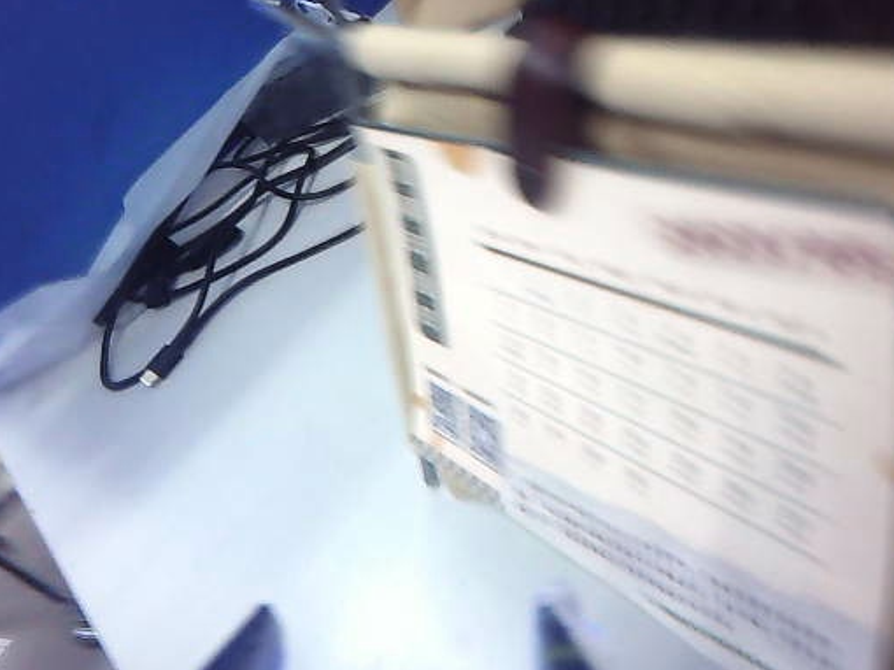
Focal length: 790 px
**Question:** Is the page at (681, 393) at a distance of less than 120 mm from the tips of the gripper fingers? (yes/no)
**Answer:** Yes

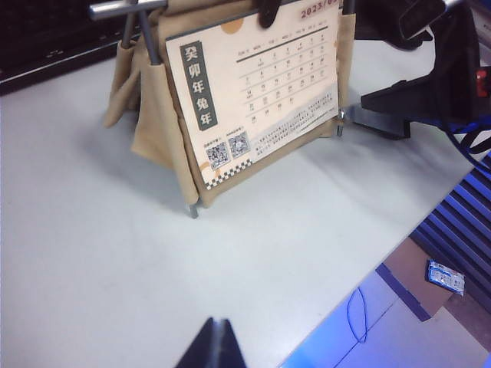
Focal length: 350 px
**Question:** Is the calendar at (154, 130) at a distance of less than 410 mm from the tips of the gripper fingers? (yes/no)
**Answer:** Yes

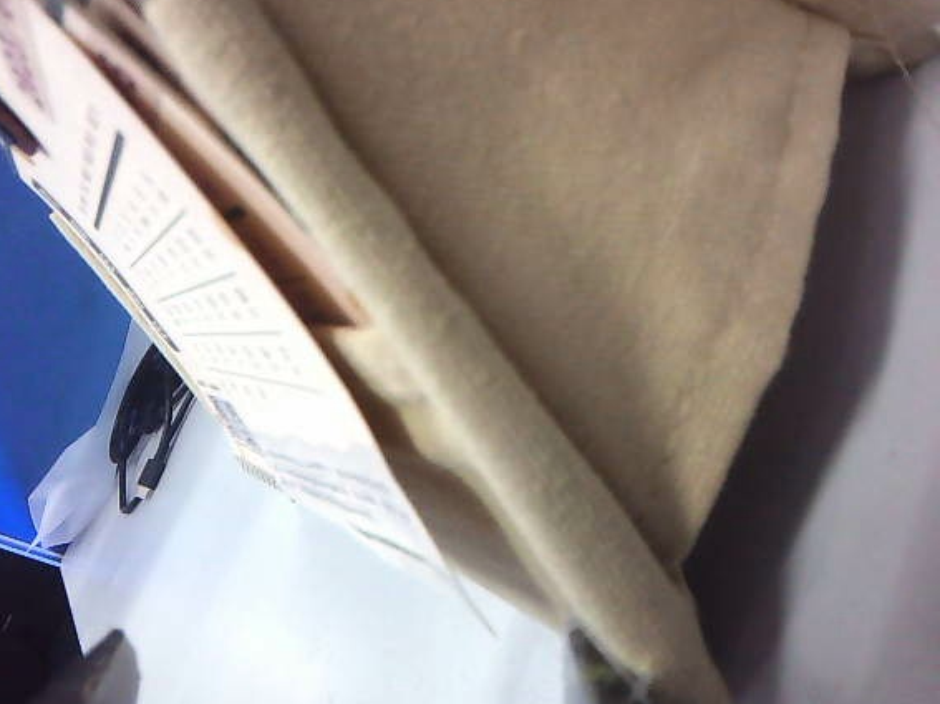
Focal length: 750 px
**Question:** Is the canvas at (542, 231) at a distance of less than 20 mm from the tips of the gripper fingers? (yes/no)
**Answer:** No

